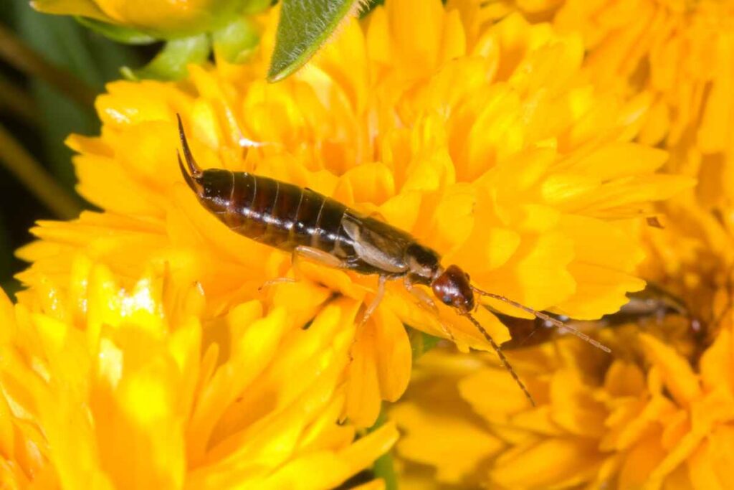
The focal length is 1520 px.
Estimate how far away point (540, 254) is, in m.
0.065
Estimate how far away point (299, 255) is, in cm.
6.7
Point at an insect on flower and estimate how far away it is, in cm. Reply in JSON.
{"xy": [340, 239], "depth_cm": 6.7}
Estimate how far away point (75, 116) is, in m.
0.096
